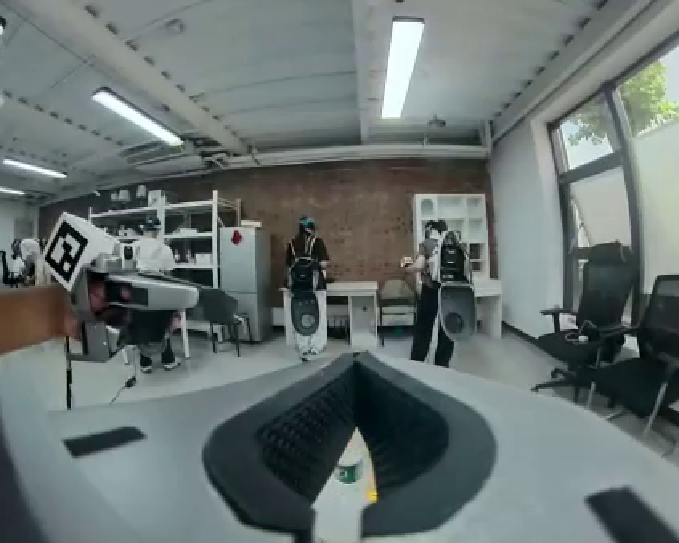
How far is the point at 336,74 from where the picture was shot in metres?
1.902

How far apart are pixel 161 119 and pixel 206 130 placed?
2.200 feet

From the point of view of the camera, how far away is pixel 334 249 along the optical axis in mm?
3545

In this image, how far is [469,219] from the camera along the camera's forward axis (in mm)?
3008

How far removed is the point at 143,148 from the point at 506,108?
511.6 cm

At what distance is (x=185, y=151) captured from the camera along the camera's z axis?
298.2 centimetres

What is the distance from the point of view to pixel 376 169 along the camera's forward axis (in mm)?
3345

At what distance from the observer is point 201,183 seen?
146.11 inches

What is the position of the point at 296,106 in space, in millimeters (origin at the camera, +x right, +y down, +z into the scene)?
(-548, -1938, 2475)

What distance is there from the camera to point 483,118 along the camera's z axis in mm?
2540

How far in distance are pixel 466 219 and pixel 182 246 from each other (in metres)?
4.190

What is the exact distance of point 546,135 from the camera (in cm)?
196.4

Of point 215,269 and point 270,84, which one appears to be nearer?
point 270,84

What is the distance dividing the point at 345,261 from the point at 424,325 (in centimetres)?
176.9

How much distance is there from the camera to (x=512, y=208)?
267.1 centimetres

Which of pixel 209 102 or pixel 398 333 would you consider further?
pixel 398 333

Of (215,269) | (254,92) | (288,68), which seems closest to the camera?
(288,68)

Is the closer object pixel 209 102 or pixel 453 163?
pixel 209 102

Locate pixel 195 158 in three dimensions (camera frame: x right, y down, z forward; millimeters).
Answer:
(-2238, -1656, 3170)

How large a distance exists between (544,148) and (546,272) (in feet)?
4.678

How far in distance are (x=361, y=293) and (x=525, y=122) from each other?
2.908 m

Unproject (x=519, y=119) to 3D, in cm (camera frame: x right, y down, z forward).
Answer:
(220.4, -180.9, 215.3)

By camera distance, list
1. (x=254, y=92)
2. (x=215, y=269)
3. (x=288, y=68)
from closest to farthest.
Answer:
(x=288, y=68)
(x=254, y=92)
(x=215, y=269)
